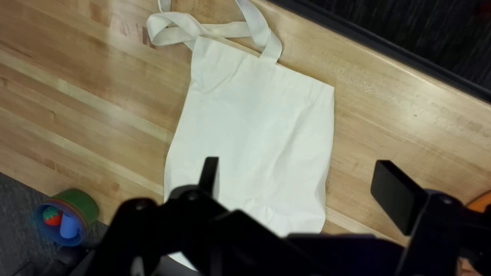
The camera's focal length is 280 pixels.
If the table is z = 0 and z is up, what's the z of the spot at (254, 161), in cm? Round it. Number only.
5
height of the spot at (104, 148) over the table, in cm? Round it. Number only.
0
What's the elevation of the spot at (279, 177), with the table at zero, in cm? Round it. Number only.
6
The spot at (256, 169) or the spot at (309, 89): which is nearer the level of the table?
spot at (309, 89)
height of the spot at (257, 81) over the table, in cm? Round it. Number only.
2
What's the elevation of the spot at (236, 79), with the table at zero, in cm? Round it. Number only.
2
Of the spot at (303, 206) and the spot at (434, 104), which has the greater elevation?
spot at (303, 206)
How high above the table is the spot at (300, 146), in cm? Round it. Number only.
5
